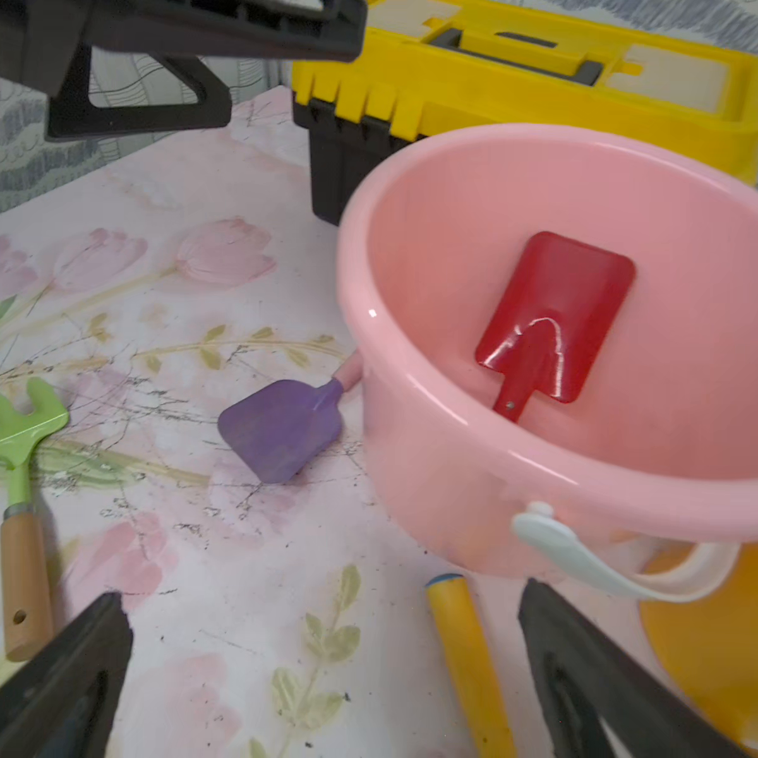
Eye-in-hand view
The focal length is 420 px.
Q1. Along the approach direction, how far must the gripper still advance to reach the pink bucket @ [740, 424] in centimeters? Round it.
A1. around 10 centimeters

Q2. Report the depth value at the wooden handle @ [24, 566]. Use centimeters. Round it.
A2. around 26 centimeters

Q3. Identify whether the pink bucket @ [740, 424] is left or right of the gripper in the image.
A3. right

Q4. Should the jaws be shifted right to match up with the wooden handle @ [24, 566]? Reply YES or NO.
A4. NO

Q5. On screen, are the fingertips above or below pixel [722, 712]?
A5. above

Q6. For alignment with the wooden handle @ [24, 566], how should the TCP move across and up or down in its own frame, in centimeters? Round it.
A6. left by 18 centimeters, down by 13 centimeters

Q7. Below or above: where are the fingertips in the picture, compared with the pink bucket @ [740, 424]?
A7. below

